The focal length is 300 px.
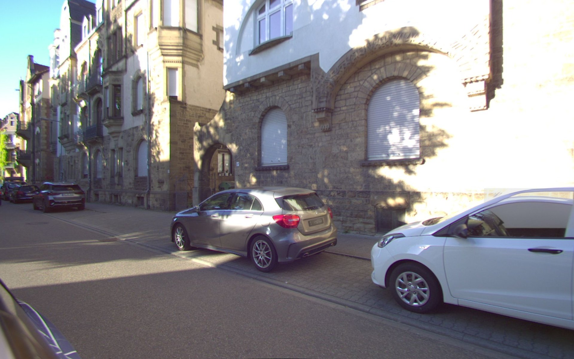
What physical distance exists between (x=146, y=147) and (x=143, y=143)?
0.44m

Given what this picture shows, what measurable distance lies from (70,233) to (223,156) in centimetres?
944

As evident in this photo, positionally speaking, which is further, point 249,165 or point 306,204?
point 249,165

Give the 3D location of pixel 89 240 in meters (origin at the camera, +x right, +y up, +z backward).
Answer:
(-5.30, -1.66, -8.17)

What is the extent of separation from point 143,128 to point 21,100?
3893 cm

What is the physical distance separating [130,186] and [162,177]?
415 cm

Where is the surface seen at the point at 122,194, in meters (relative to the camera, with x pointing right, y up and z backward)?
(-10.00, -0.95, -18.58)

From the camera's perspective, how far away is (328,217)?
5.65 metres

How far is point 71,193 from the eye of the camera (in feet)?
53.0

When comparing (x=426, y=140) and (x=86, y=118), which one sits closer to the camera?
(x=426, y=140)

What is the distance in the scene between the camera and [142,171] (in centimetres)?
1734

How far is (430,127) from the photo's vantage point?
22.4 feet

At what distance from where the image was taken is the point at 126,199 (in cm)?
1827

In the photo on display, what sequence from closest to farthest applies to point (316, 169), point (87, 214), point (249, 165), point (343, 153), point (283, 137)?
point (343, 153)
point (316, 169)
point (283, 137)
point (249, 165)
point (87, 214)

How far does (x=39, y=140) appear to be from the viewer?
3509 cm

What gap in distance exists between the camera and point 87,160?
2357 cm

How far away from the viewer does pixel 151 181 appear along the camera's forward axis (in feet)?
52.7

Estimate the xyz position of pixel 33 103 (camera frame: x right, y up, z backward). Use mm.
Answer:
(-31359, 9191, -37522)

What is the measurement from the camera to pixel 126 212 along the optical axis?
14.9 m

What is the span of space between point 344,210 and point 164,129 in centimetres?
1084

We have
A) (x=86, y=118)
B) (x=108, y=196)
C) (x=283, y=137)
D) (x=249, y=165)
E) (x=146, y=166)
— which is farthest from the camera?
(x=86, y=118)

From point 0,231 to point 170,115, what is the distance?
797 cm

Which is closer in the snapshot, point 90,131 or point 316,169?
point 316,169
